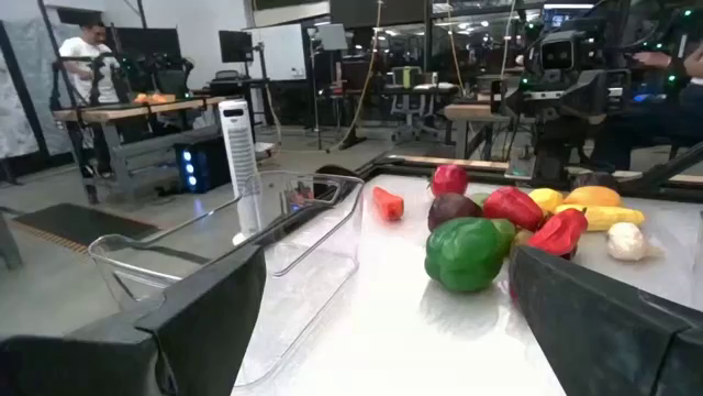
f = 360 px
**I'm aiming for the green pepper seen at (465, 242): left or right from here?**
Right.

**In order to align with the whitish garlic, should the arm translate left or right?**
Right.

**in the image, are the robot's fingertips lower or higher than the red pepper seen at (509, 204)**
Lower.

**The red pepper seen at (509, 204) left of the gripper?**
No.

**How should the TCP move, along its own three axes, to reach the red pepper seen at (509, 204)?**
Right 19.9 cm / down 11.4 cm / forward 35.8 cm.

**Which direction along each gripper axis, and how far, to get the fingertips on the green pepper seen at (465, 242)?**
Right 10.2 cm / down 10.9 cm / forward 23.1 cm.

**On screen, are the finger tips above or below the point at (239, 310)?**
Above.

